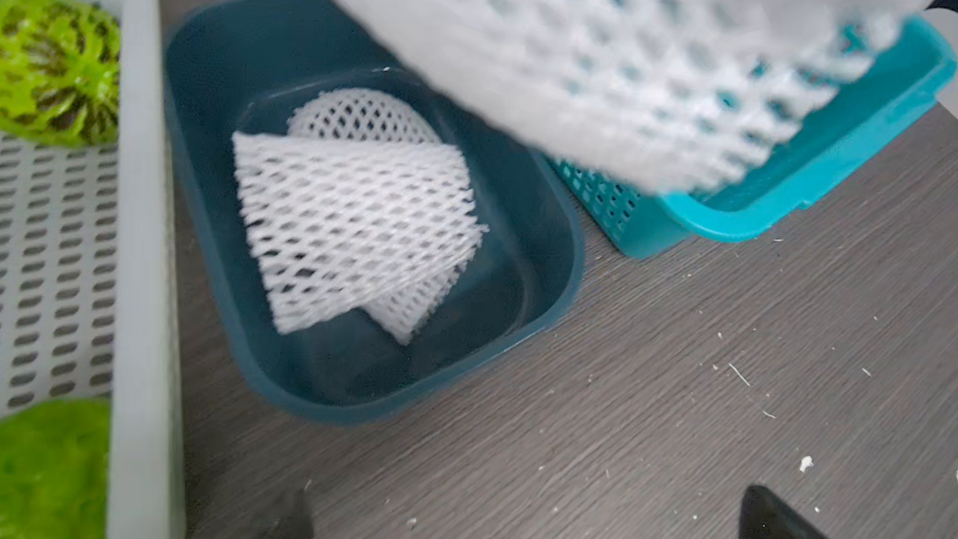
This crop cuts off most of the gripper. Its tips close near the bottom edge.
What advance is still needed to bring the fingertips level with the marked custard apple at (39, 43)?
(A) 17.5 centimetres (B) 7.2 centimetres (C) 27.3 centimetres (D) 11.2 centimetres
(A)
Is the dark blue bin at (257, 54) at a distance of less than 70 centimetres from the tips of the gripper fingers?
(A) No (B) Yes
(B)
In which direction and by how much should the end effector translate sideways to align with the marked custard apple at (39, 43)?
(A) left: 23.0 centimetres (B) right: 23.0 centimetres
(A)
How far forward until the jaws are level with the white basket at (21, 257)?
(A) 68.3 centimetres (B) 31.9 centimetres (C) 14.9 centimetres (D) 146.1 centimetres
(C)
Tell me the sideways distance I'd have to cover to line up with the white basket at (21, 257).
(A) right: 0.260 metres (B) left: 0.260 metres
(B)
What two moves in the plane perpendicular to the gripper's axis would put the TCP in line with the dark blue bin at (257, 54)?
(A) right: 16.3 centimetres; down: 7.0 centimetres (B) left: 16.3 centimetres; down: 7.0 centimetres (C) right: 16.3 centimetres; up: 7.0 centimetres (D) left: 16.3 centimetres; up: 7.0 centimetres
(D)
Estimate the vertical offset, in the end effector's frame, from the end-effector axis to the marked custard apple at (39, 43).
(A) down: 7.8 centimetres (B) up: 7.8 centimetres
(B)
